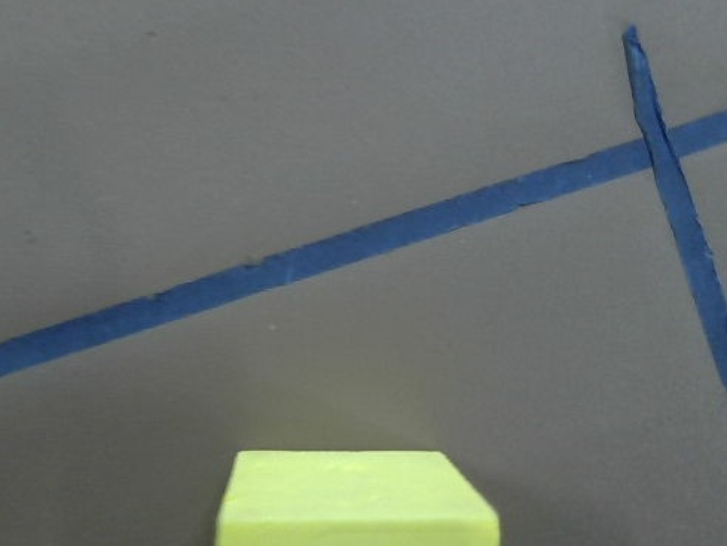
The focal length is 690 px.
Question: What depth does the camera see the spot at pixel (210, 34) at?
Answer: The camera is 8.0 inches from the spot at pixel (210, 34).

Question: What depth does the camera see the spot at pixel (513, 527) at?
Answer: The camera is 8.3 inches from the spot at pixel (513, 527).

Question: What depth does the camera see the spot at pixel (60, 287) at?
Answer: The camera is 7.8 inches from the spot at pixel (60, 287).

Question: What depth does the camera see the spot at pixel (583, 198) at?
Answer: The camera is 8.5 inches from the spot at pixel (583, 198).

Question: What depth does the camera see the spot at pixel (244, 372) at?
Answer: The camera is 8.0 inches from the spot at pixel (244, 372).

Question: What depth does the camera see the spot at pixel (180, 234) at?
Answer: The camera is 8.0 inches from the spot at pixel (180, 234).

